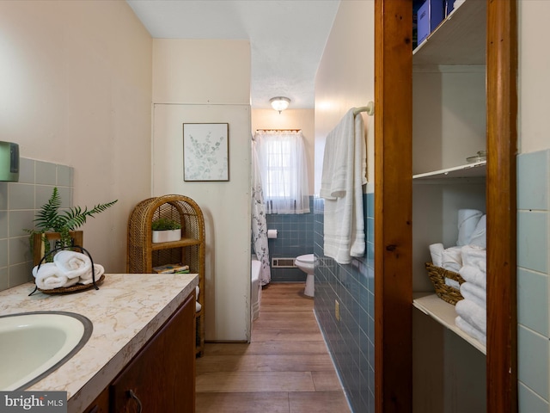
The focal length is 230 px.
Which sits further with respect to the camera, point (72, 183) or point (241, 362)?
point (241, 362)

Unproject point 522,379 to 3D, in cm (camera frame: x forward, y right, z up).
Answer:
(45, 48, -33)

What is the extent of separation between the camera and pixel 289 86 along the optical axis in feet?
8.71

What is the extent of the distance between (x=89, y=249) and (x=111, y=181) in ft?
1.37

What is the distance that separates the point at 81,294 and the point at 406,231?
1198mm

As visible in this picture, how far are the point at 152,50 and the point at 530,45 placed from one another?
228 cm

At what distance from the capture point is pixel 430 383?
0.94 meters

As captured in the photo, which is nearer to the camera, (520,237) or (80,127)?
(520,237)

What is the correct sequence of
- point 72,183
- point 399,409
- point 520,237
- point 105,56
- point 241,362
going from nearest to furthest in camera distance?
point 520,237 → point 399,409 → point 72,183 → point 105,56 → point 241,362

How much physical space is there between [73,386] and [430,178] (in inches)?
45.4

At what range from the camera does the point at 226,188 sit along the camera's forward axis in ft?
6.29

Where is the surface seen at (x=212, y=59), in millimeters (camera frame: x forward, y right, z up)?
(1916, -510, 1200)

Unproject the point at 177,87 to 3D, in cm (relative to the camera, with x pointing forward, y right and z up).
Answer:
(191, -79, 97)

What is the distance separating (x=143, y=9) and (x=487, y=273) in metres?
2.31

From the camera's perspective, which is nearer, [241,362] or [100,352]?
[100,352]

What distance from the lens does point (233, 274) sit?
1915 mm

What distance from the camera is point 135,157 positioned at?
5.48 feet

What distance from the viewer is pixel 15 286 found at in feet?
2.81

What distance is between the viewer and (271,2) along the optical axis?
1.53m

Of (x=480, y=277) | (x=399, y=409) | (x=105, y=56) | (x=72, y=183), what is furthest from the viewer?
(x=105, y=56)

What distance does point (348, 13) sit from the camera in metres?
1.36

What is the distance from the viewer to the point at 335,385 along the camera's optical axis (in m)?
1.48

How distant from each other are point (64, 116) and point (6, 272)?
696 mm
